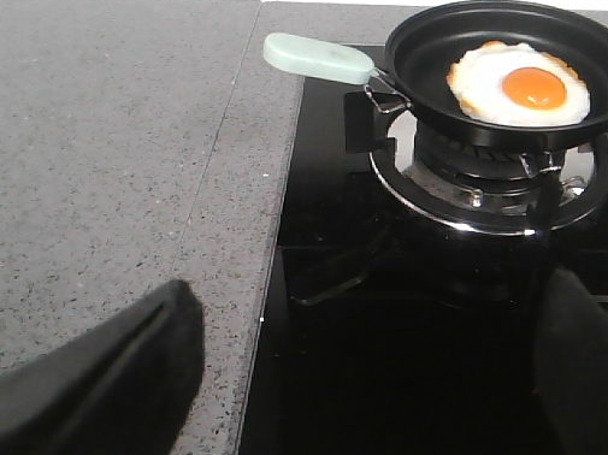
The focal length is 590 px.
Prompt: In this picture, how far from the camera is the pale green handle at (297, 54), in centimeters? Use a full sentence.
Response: The pale green handle at (297, 54) is at a depth of 32.6 cm.

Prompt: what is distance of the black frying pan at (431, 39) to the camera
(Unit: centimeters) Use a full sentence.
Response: In camera coordinates, the black frying pan at (431, 39) has a depth of 43.6 cm.

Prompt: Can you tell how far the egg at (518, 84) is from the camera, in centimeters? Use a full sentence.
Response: The distance between the lens and the egg at (518, 84) is 38.0 cm.

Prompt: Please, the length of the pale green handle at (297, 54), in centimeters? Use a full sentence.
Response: Lengthwise, the pale green handle at (297, 54) comes in at around 6.4 cm.

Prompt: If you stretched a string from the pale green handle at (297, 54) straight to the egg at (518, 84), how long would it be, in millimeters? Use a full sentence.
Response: The Euclidean distance from the pale green handle at (297, 54) to the egg at (518, 84) measures 144 mm.

